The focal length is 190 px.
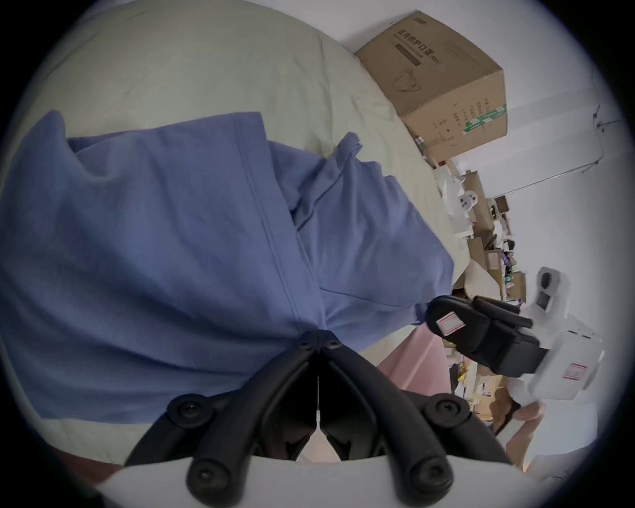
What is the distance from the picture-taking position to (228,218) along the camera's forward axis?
0.289 feet

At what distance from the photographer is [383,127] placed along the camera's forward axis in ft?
1.073

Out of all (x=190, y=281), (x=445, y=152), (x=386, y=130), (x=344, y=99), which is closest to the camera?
(x=190, y=281)

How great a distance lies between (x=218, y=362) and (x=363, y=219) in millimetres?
148

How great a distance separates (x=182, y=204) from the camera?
78mm

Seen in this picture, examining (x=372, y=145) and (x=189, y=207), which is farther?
(x=372, y=145)

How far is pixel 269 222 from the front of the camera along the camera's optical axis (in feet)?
0.322

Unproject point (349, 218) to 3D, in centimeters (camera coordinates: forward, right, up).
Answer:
(14.1, 2.4, 2.8)

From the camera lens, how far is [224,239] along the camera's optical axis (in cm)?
8.7

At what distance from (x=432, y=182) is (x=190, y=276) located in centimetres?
65.1

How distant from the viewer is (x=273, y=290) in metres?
0.096

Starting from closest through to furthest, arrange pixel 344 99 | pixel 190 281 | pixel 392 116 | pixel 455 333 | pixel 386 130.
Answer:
pixel 190 281 < pixel 455 333 < pixel 344 99 < pixel 386 130 < pixel 392 116

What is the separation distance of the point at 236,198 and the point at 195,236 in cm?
2.9

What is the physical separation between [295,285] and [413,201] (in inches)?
11.85

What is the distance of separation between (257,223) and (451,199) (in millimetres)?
729

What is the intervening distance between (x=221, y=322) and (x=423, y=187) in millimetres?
491

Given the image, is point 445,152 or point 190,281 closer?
point 190,281

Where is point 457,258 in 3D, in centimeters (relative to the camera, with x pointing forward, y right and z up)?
(48.4, 43.4, -1.1)

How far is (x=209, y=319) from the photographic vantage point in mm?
82

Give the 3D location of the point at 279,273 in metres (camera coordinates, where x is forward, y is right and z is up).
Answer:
(0.099, -0.021, -0.010)

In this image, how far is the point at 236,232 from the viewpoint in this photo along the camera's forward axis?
8.9 cm

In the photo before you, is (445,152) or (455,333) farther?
(445,152)

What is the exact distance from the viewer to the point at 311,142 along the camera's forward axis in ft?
0.532
